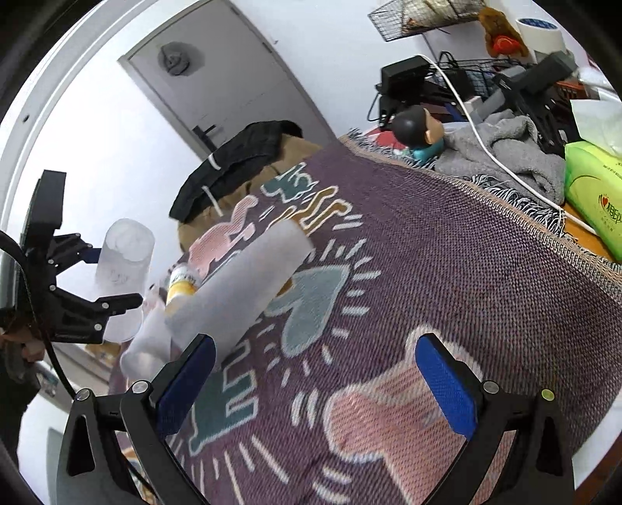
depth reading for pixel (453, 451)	93 millimetres.
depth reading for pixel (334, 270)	256 millimetres.
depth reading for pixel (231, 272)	250 millimetres.
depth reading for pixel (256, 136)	581 millimetres.
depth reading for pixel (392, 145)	368 millimetres.
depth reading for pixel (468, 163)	212 millimetres.
